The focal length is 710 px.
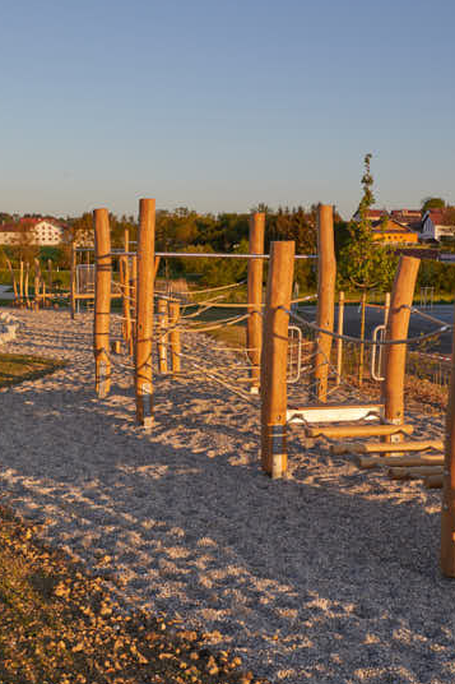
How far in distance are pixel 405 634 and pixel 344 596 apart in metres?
0.48

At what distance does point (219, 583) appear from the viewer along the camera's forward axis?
13.5 ft

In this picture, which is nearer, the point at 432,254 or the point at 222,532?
the point at 222,532

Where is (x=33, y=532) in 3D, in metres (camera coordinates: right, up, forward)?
(-1.35, -1.33, 4.85)

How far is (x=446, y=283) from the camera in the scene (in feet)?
129

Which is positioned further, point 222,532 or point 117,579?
point 222,532

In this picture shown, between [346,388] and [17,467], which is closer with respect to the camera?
[17,467]

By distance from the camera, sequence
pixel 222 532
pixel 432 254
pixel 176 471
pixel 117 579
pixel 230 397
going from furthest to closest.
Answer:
1. pixel 432 254
2. pixel 230 397
3. pixel 176 471
4. pixel 222 532
5. pixel 117 579

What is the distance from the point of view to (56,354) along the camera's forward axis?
14119 millimetres

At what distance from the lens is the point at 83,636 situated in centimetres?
347

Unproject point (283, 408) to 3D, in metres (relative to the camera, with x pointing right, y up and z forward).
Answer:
(0.49, -0.58, 6.16)

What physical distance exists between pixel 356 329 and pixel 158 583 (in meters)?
19.0

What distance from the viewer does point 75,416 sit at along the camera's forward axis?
847 cm

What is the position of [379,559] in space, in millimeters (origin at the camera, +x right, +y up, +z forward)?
(968, -1387, 4496)

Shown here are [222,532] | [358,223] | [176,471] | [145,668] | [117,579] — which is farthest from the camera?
[358,223]

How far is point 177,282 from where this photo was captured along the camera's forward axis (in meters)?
24.6

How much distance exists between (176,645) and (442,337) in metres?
17.5

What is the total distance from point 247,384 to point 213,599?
248 inches

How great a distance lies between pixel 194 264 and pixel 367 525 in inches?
1460

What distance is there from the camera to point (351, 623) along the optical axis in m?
3.63

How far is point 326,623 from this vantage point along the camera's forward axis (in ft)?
11.9

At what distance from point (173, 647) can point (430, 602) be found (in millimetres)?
1467

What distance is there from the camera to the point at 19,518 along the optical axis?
16.8ft
